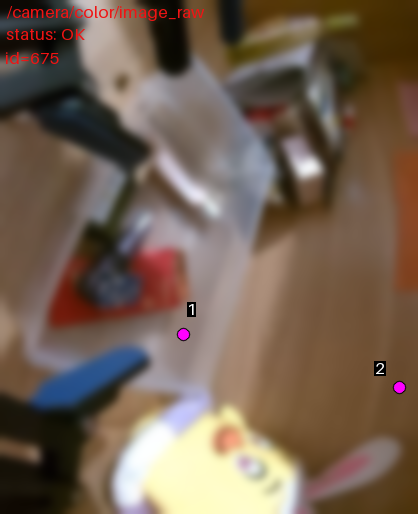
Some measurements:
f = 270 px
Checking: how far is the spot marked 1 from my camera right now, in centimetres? approximately 26.4 centimetres
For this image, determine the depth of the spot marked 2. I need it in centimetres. approximately 21.3 centimetres
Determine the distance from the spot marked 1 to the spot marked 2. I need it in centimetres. approximately 24.4 centimetres
